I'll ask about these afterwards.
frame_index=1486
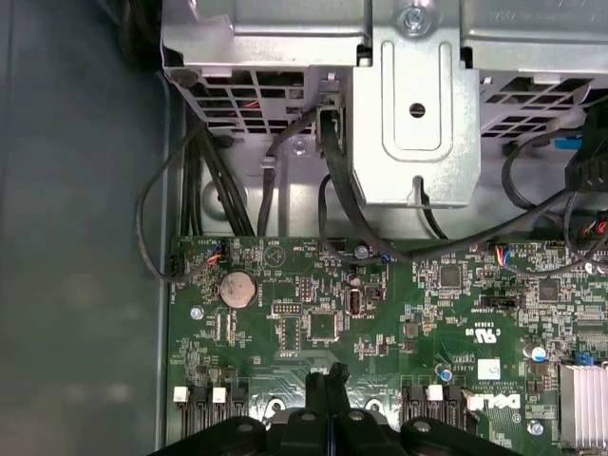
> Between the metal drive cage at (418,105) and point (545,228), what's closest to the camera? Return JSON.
{"answer": "metal drive cage at (418,105)"}
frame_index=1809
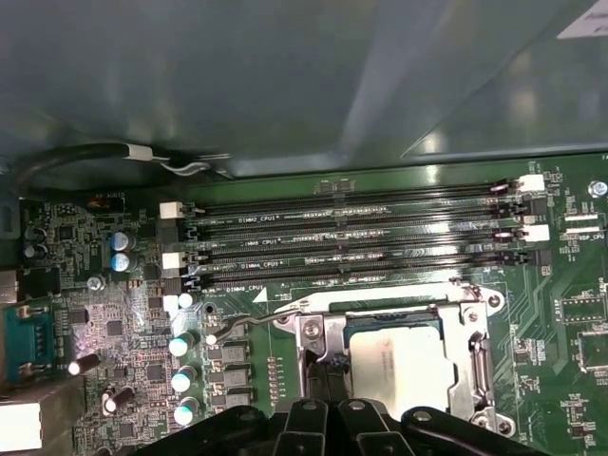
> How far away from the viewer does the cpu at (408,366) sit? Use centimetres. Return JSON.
{"answer_cm": 15.9}
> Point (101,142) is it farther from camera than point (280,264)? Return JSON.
{"answer": false}
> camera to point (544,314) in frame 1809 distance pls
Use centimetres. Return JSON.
{"answer_cm": 16.8}
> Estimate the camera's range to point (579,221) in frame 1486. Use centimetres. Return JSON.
{"answer_cm": 22.4}
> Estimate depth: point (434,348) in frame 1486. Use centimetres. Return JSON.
{"answer_cm": 21.8}
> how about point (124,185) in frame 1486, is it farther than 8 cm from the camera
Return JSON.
{"answer": true}
